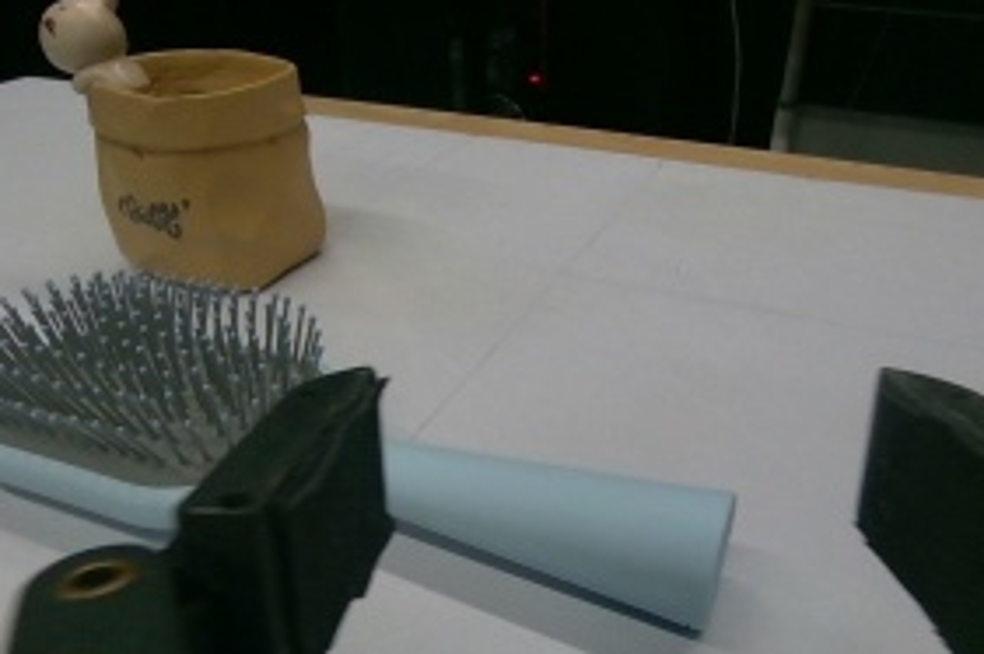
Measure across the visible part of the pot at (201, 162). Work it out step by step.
True span ≈ 8.1 cm
Opposite edges: (98, 189), (308, 149)
Apparent span = √((308 - 98)² + (189 - 149)²) = 214 px
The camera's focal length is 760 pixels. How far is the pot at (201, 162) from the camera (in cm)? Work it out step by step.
Depth = focal length · true span / apparent span = 760 · 8.1 / 214 = 28.8 cm
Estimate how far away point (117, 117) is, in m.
0.265
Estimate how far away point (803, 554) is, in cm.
18.9
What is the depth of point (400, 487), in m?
0.189
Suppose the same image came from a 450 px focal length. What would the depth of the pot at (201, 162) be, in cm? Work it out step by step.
Depth = focal length · true span / apparent span = 450 · 8.1 / 214 = 17.0 cm
